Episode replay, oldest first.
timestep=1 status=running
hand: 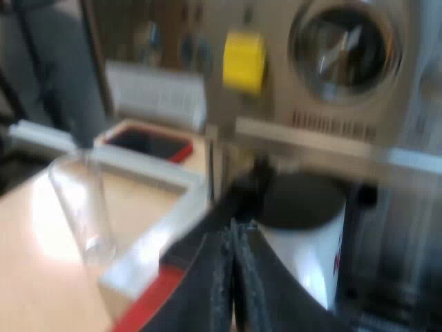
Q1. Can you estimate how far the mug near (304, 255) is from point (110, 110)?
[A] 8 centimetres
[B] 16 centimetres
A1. B

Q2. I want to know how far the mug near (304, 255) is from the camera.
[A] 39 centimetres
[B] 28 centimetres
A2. B

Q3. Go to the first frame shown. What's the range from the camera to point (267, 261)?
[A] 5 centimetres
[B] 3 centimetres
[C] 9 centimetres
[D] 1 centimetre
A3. C

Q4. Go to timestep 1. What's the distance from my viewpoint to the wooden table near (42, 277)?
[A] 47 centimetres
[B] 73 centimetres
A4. A

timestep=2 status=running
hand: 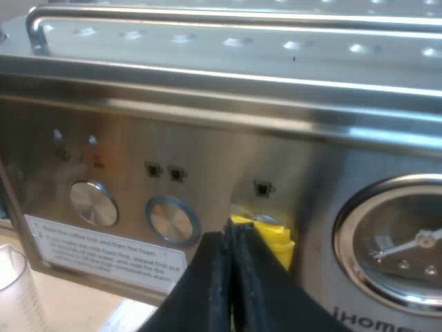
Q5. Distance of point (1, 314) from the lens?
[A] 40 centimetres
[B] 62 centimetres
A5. A

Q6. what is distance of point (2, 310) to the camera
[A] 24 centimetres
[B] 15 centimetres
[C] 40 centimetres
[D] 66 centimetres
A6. C

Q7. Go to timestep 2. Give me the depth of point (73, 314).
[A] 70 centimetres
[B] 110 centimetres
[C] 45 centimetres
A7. C

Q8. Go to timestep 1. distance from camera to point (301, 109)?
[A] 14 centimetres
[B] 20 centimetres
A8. B

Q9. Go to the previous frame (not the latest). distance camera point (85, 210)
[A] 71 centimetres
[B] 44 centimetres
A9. B

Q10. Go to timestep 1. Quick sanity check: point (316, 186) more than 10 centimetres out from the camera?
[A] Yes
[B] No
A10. A

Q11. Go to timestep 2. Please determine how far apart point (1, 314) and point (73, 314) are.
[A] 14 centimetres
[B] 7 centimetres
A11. B

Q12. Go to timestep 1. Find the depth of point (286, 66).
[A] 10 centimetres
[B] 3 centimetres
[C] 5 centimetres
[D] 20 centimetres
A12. D

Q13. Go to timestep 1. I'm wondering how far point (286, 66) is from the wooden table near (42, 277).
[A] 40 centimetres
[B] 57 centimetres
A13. A

